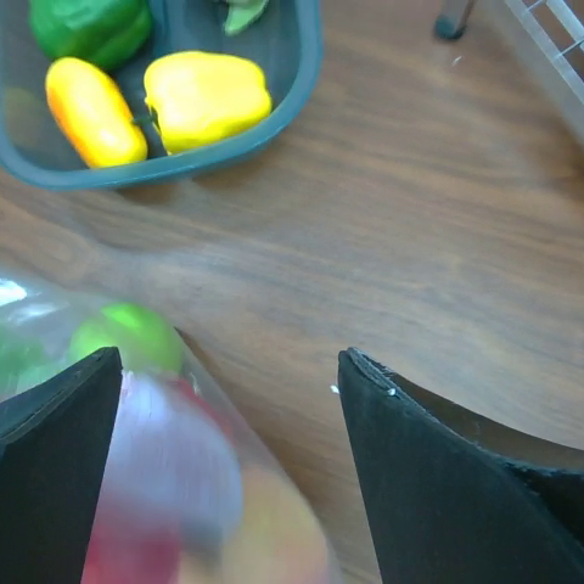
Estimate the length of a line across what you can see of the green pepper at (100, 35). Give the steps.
True size ≈ 8.9 cm
Opposite edges: (34, 35), (149, 35)
Size in the image = 149 − 34 = 115 px
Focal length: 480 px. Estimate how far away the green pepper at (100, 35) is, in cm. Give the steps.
Depth = focal length × true size ÷ size in the image = 480 × 8.9 ÷ 115 = 37.1 cm
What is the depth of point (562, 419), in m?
0.31
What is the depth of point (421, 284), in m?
0.34
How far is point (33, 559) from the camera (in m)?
0.09
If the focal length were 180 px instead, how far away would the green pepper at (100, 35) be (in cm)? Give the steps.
Depth = focal length × true size ÷ size in the image = 180 × 8.9 ÷ 115 = 13.9 cm
